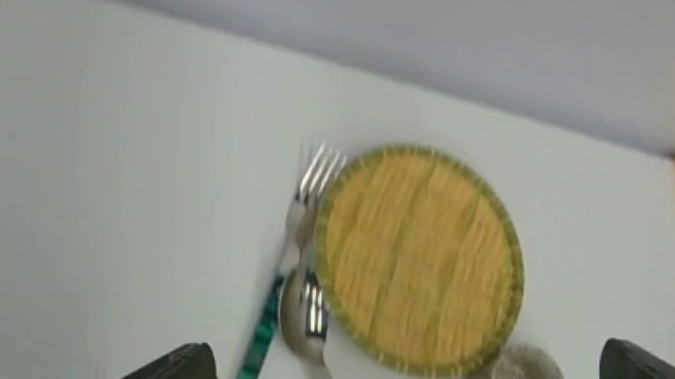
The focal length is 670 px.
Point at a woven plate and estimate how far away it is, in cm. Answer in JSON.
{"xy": [416, 239], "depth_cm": 51.4}
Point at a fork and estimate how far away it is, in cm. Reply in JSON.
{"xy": [328, 162], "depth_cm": 50.2}
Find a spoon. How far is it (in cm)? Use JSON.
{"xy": [306, 316], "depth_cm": 44.5}
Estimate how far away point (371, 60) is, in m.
0.54
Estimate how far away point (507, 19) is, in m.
0.49
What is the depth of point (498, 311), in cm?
52.6
